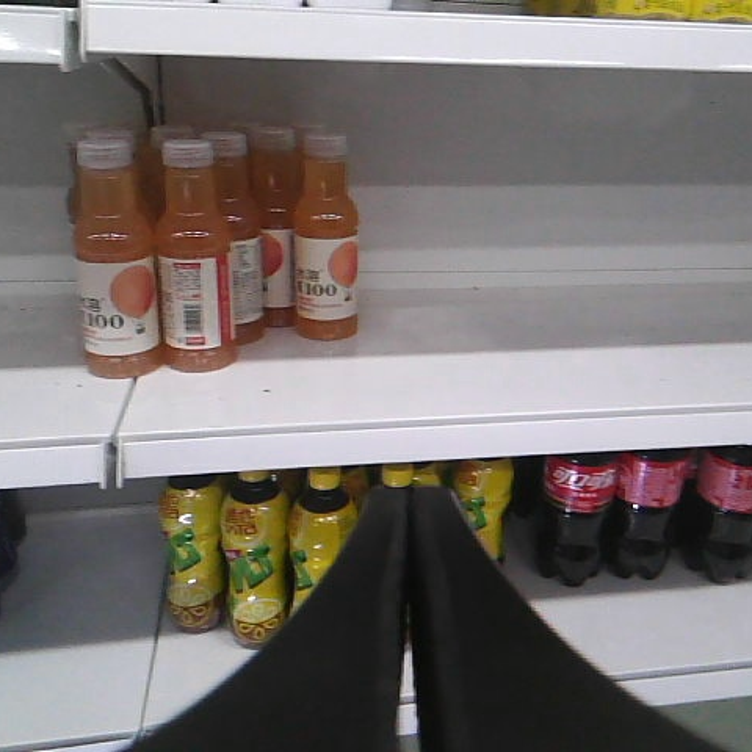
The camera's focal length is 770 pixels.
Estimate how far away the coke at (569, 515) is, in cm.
83.1
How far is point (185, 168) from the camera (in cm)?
63.4
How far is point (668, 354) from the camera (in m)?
0.77
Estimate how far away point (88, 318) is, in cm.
65.6
